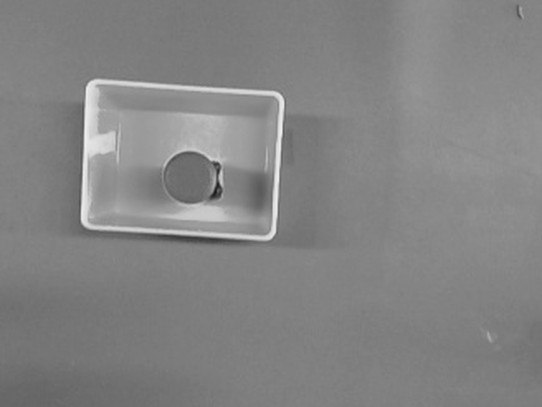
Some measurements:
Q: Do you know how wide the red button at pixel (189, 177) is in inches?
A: 1.7 inches.
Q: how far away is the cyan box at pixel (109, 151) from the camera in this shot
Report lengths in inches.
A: 20.1 inches.
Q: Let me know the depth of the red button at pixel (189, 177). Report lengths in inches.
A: 18.1 inches.
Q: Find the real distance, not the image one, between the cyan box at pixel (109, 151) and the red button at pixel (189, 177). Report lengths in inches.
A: 3.6 inches.
